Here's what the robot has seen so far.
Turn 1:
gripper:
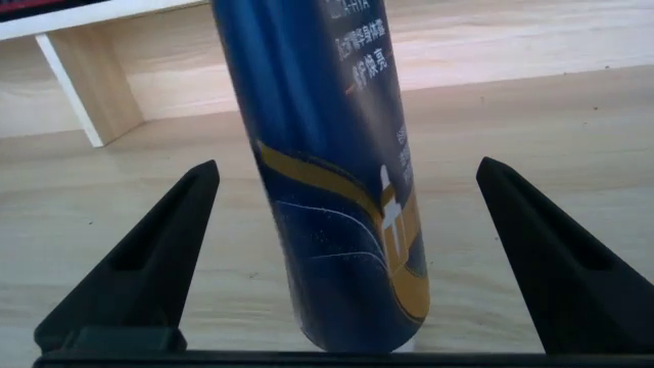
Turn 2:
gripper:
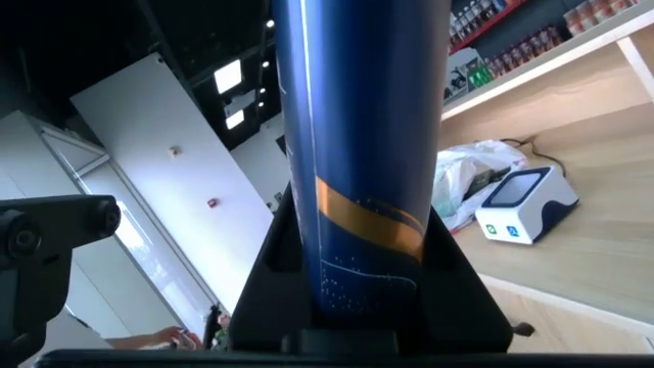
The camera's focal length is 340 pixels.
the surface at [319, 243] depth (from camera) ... 6.6 cm
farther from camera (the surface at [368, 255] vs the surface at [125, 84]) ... the surface at [125, 84]
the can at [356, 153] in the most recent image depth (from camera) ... 5.6 cm
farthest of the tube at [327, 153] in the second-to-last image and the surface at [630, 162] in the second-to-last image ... the surface at [630, 162] in the second-to-last image
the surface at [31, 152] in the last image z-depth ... 226.8 cm
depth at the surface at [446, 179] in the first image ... 27.5 cm
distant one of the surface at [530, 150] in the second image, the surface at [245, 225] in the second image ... the surface at [245, 225] in the second image
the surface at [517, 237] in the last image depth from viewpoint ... 48.9 cm
